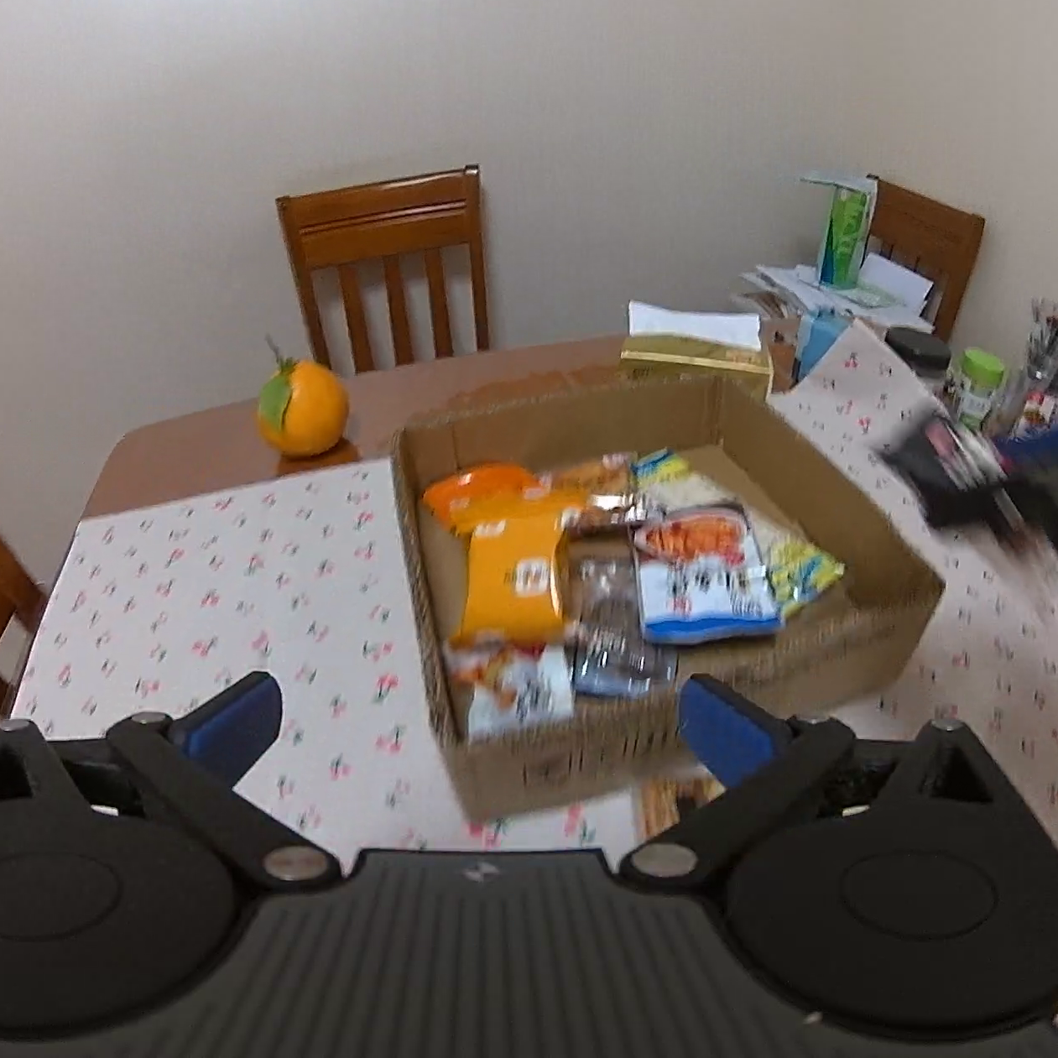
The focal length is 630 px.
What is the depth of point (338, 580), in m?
0.403
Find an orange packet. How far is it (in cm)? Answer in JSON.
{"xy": [513, 581], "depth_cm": 30.2}
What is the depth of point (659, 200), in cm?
119.8
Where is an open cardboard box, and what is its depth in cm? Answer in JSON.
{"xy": [899, 572], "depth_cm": 27.9}
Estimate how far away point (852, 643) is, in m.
0.242
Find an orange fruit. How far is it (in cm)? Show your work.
Pixel: (302, 406)
Opposite edges: (293, 459), (311, 360)
Size in the image = √((311 − 293)² + (459 − 360)²) = 101 px
Physical size ≈ 8.5 cm
Depth = focal length × physical size / size in the image = 630 × 8.5 / 101 = 53.0 cm
